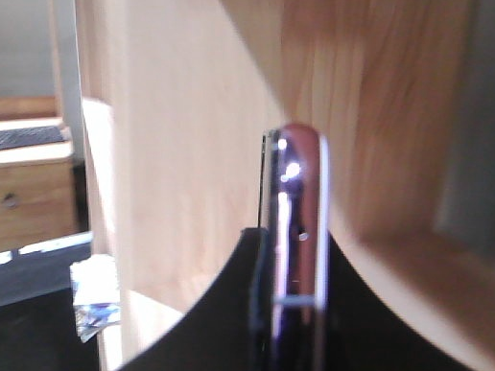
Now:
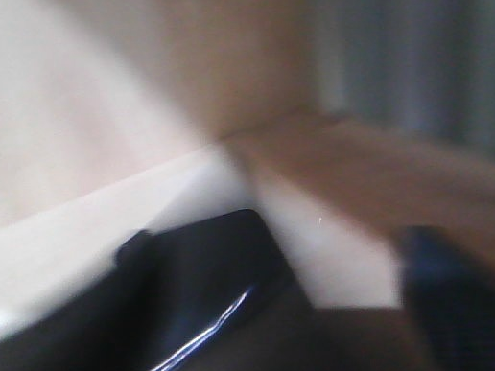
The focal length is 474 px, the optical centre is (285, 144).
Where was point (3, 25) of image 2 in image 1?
[257, 121]
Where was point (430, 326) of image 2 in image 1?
on the gripper
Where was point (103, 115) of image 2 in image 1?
hidden
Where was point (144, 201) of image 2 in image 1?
hidden
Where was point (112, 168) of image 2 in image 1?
hidden
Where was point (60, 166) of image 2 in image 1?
hidden
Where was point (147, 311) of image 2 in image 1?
on the gripper
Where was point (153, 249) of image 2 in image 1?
on the gripper
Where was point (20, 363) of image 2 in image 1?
on the gripper
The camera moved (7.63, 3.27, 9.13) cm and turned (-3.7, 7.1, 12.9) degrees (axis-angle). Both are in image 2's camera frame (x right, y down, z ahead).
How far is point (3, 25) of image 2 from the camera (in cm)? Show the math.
Match in image 1: (257, 121)
Lens distortion: small
Corrected for the turn = (257, 121) rotated by (3.7, -7.1, -12.9) degrees = (189, 103)
Parallax in x = 189 - 3 = 186 px
Pixels from centre = 189 - 285 = -96 px
Depth = (focal length × move right - pixels from centre × move ahead) / parallax = (474 × 7.63 - (-96) × 9.13) / 186 = (3616.62 - (-876.48)) / 186 = 4493.1 / 186 = 24.2 cm
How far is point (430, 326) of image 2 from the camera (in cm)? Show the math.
Match in image 1: it moves with the camera, so can't triangulate
Depth ≈ 8.9 cm
